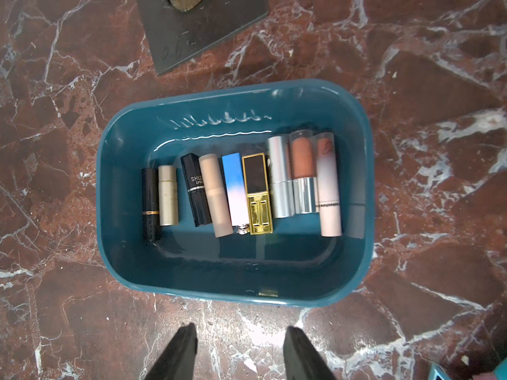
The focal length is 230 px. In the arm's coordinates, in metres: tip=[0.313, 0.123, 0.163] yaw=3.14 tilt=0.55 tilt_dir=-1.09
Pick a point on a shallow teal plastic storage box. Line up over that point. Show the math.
Shallow teal plastic storage box: pixel (294, 267)
Where the gripper would land: (279, 258)
Offset right in the picture ≈ 0.016 m
Offset up in the picture ≈ -0.006 m
Picture right, in the arm's axes = (cos(yaw), sin(yaw)) = (cos(3.14), sin(3.14)) = (-1.000, 0.002)
Picture up, in the arm's axes = (-sin(yaw), cos(yaw)) = (-0.002, -1.000)
Move = offset right × picture right + offset up × picture up = 0.016 × (-1.000, 0.002) + (-0.006) × (-0.002, -1.000) = (-0.016, 0.006) m
Target = tip + move = (0.313, 0.123) + (-0.016, 0.006) = (0.297, 0.129) m
Length of the move = √((-0.016)² + 0.006²) = 0.017 m
Lined up before the move (within 0.02 m)? 0.017 < 0.02, so yes
